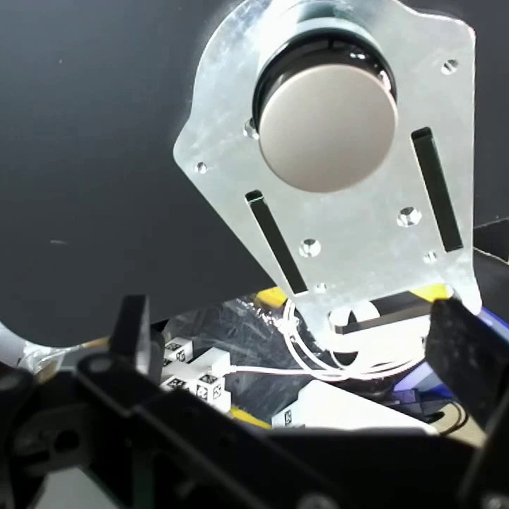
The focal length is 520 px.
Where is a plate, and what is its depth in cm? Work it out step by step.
Location: (360, 223)
Opposite edges: (181, 169), (473, 163)
Apparent span = √((473 - 181)² + (169 - 163)²) = 292 px
Actual span ≈ 18.6 cm
Depth = focal length × actual span / apparent span = 520 × 18.6 / 292 = 33.1 cm
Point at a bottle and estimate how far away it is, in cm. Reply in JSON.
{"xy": [325, 119], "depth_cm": 20.7}
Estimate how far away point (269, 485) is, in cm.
7.3
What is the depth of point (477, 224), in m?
0.370
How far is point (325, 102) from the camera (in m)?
0.203
